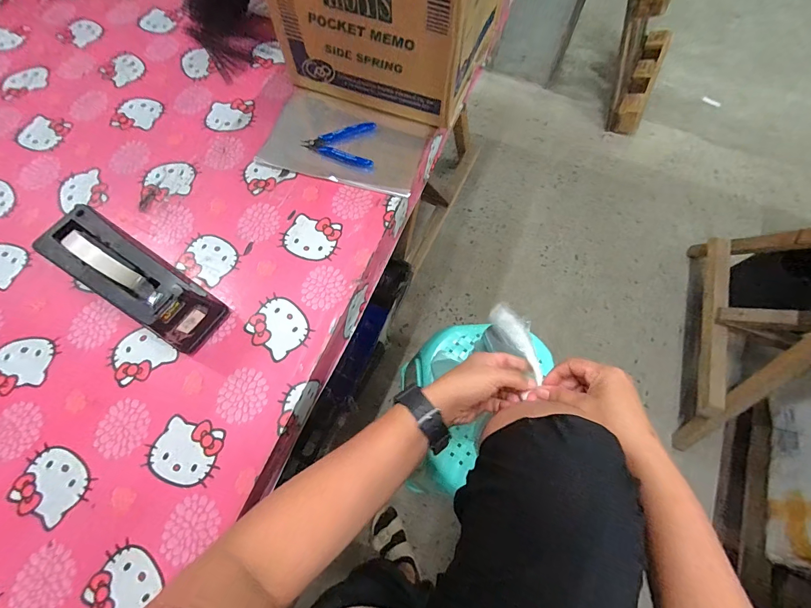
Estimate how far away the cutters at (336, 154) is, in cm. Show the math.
Edge pixels: (303, 144), (376, 126)
Actual size ≈ 12.6 cm
Size in pixels = √((376 - 303)² + (144 - 126)²) = 75 px
Focal length ≈ 360 px
Depth = focal length × actual size / size in pixels = 360 × 12.6 / 75 = 60.5 cm
